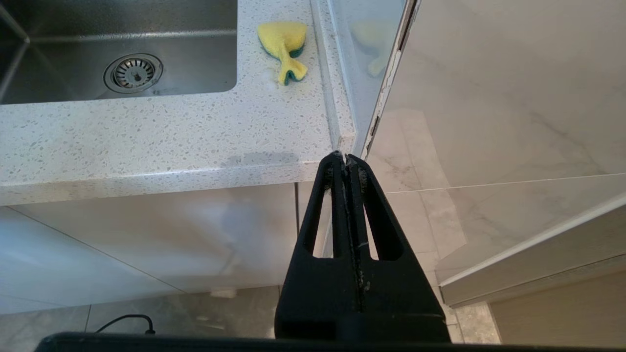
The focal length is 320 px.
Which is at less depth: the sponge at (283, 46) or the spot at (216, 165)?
spot at (216, 165)
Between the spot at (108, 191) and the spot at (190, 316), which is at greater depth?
spot at (190, 316)
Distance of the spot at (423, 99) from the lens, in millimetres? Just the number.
213
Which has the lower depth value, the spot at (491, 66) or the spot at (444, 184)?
spot at (491, 66)
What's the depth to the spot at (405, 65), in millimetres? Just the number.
184
